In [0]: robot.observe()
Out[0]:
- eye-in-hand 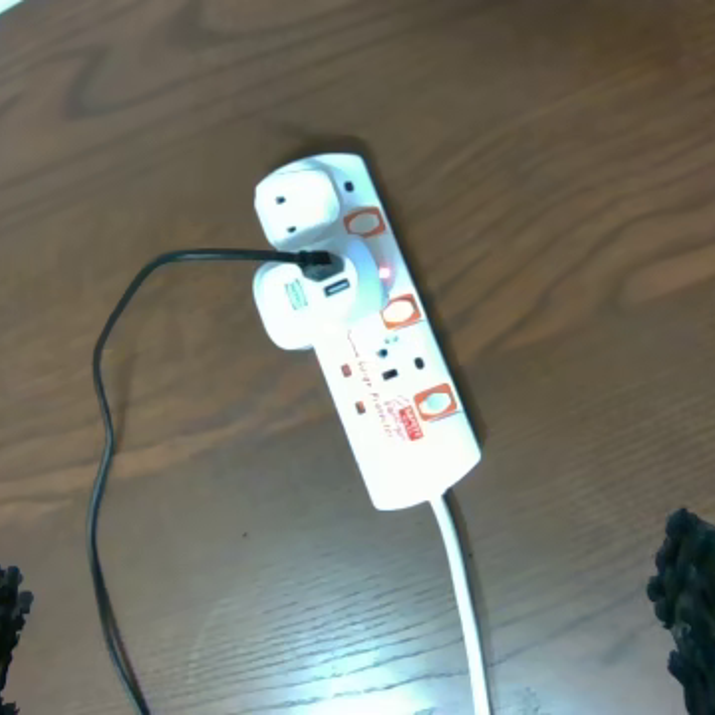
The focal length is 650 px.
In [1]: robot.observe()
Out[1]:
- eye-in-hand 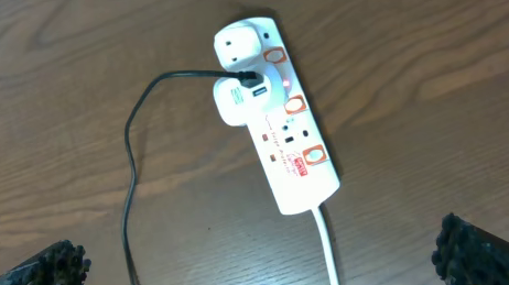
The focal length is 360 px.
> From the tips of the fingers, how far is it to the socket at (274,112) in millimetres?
274
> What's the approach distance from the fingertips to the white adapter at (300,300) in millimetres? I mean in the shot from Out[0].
249
